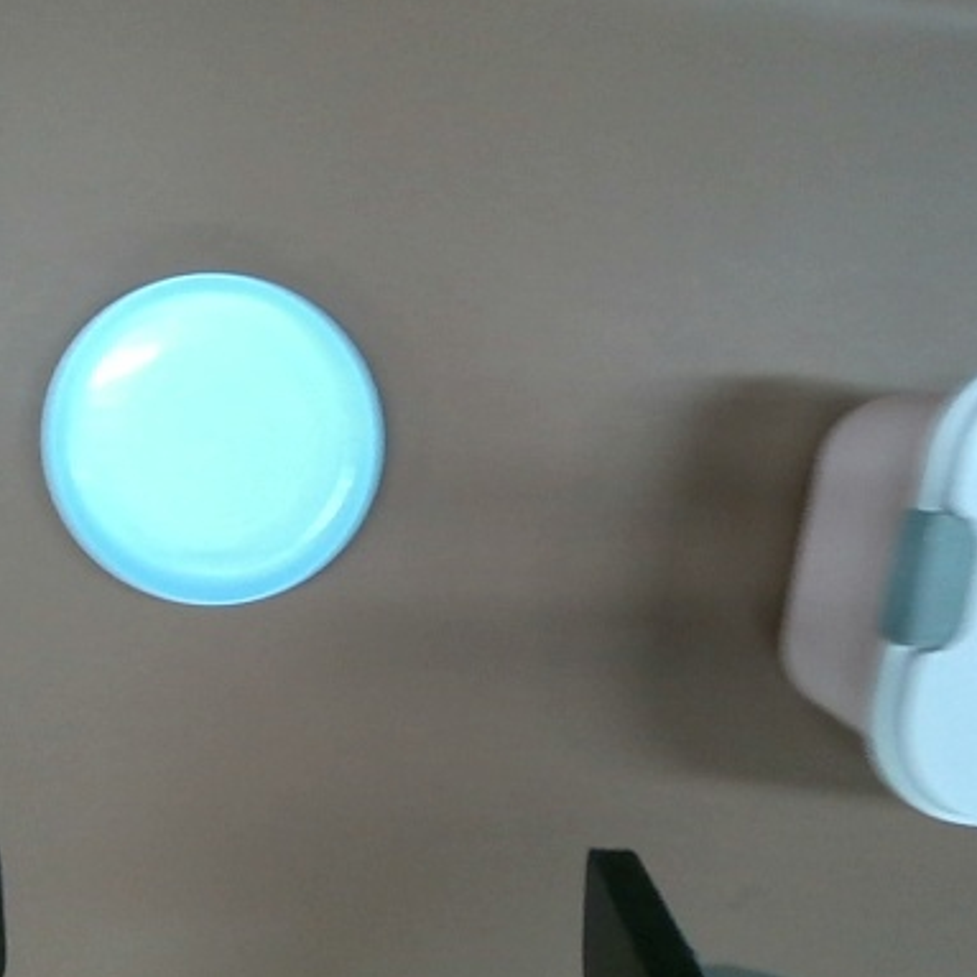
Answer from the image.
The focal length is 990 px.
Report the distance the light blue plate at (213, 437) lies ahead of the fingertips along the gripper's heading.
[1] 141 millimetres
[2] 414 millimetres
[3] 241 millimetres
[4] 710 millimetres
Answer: 2
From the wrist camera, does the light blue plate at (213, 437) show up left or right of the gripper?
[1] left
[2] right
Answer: 1
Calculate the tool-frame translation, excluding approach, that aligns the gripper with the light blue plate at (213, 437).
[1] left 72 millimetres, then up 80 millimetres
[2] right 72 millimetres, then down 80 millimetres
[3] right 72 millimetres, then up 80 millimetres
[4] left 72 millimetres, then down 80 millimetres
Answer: 1
